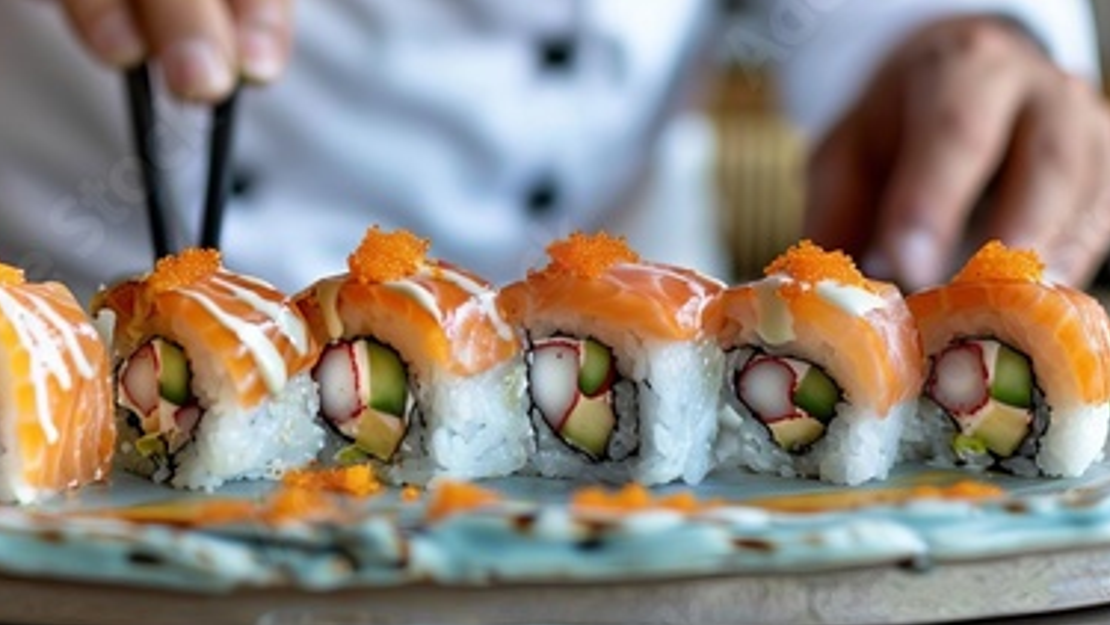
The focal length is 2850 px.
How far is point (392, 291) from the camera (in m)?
0.578
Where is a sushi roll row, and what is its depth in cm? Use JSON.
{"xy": [483, 371], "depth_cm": 58.0}
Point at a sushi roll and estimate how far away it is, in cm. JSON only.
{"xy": [415, 365], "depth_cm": 58.1}
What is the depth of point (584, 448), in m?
0.584
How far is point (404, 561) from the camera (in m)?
0.497
